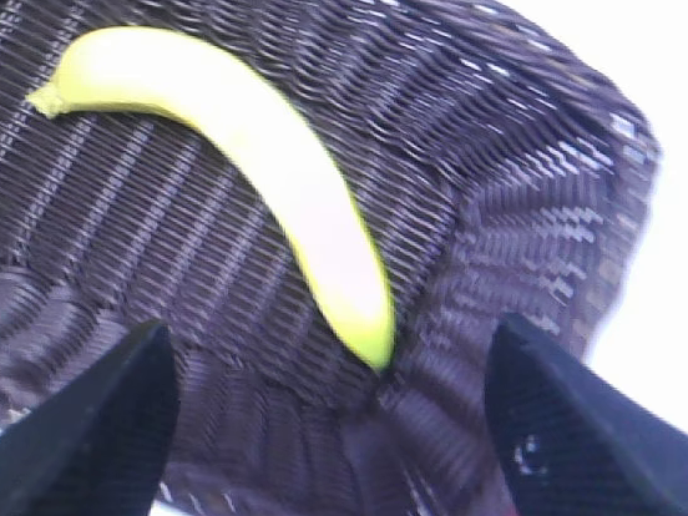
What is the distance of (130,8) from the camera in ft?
1.062

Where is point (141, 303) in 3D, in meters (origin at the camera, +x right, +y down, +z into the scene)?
(-0.105, 0.023, 0.318)

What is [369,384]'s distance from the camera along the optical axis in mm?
340

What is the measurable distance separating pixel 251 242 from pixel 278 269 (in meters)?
0.021

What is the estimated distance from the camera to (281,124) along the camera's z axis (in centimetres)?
30.9

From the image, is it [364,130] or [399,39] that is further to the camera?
[364,130]

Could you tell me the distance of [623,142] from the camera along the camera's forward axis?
0.273 meters

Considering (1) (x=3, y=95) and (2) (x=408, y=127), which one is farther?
(2) (x=408, y=127)

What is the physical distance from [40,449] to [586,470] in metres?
0.070

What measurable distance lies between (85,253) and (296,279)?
109mm

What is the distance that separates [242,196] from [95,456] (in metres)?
0.257

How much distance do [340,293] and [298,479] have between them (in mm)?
94

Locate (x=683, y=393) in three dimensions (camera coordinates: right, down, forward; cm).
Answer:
(20.9, 8.3, 38.2)

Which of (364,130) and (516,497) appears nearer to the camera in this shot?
(516,497)

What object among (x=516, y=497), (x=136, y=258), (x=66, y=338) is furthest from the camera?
(x=136, y=258)

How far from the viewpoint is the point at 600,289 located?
268 mm

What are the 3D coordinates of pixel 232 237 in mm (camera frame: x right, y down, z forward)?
(-61, -11, 331)

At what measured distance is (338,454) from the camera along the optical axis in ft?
0.967

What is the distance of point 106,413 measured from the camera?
8.8cm

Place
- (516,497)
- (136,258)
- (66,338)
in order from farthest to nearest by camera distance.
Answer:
(136,258), (66,338), (516,497)

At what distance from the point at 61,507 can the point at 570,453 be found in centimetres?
6.7

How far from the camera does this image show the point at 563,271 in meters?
0.287

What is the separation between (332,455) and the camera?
0.954 ft
